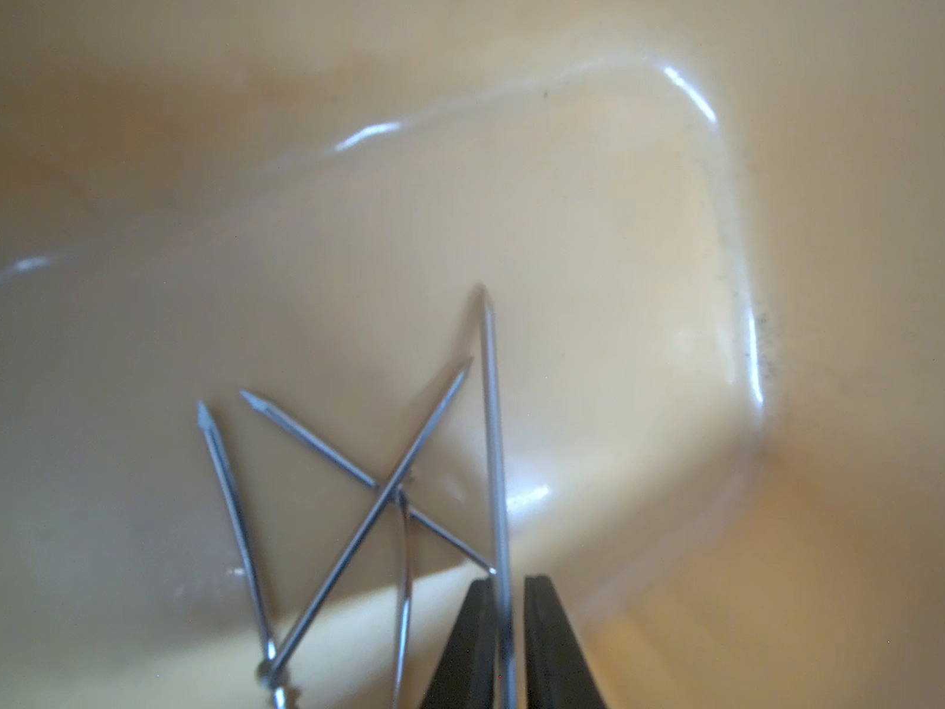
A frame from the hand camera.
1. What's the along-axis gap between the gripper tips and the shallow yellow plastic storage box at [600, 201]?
44 mm
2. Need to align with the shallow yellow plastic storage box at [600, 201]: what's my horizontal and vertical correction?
right: 22 mm, up: 77 mm
